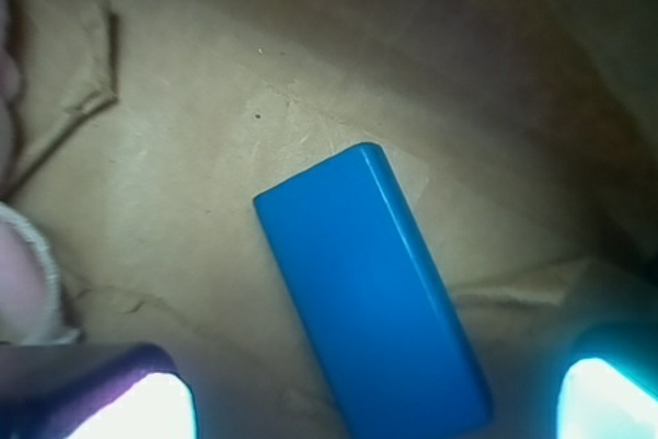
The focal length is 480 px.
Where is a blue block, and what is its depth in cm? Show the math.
Pixel: (373, 303)
Edge pixels: (307, 334), (439, 277)
Apparent size = √((439 − 307)² + (334 − 277)²) = 144 px
Real size ≈ 3.0 cm
Distance from the camera = focal length × real size ÷ apparent size = 480 × 3.0 ÷ 144 = 10.0 cm
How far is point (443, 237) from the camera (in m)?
0.11
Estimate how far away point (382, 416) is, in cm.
9.9
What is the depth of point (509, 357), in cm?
11.1
